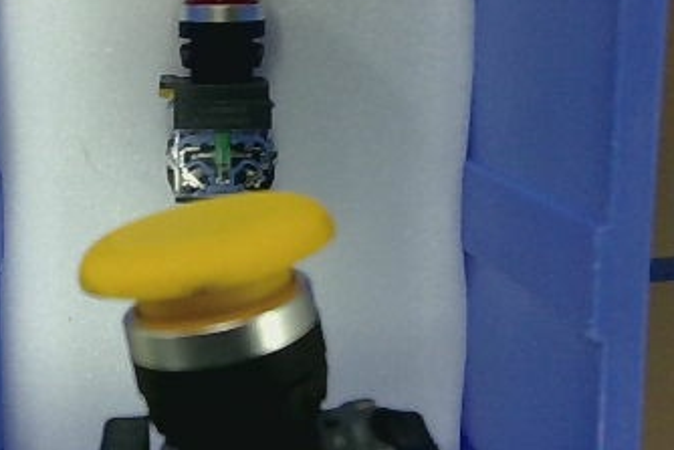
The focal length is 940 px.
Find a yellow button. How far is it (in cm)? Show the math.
Position in the image: (204, 261)
Edge pixels: (84, 286), (329, 236)
Apparent span = √((329 - 84)² + (286 - 236)²) = 250 px
Actual span ≈ 4.1 cm
Distance from the camera = focal length · actual span / apparent span = 940 · 4.1 / 250 = 15.4 cm
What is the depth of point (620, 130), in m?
0.231
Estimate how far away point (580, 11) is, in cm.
25.0
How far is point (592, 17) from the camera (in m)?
0.243
